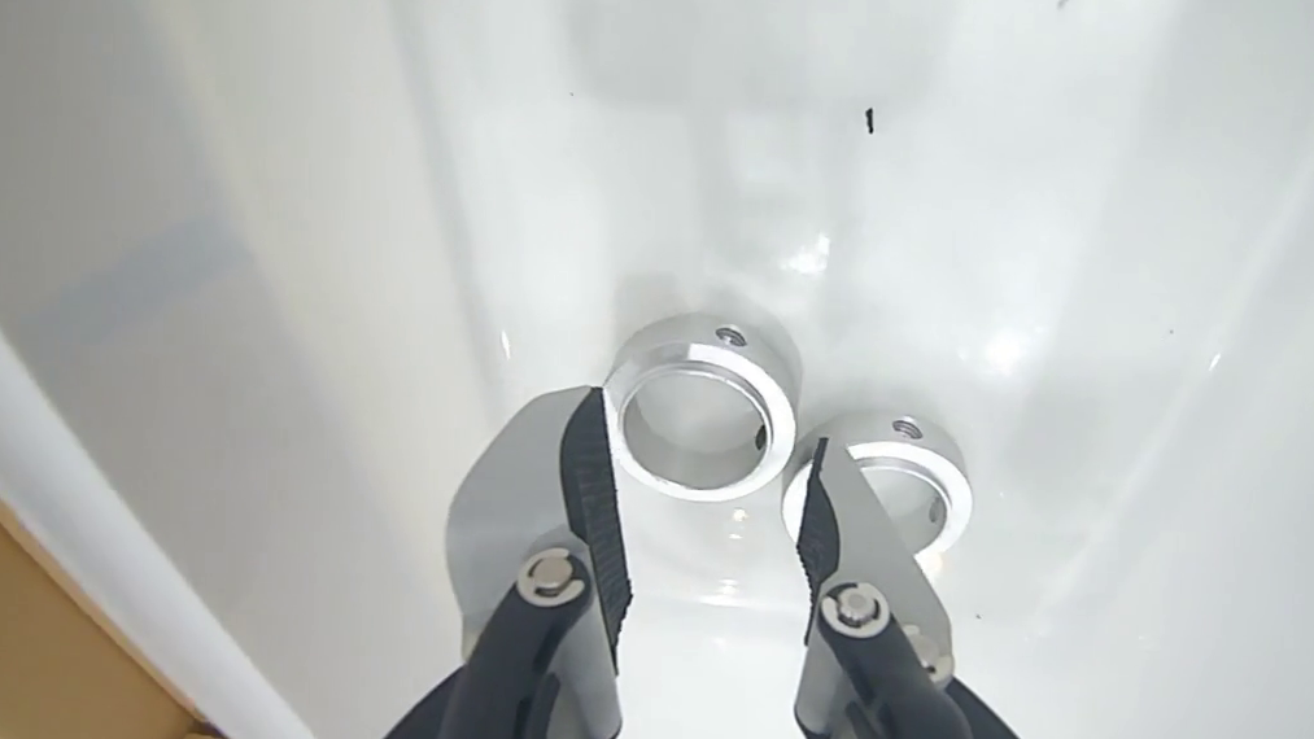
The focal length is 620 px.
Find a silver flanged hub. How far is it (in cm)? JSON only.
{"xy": [703, 398], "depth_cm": 15.6}
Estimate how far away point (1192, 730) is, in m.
0.24
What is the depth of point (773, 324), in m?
0.15
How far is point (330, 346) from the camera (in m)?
0.17
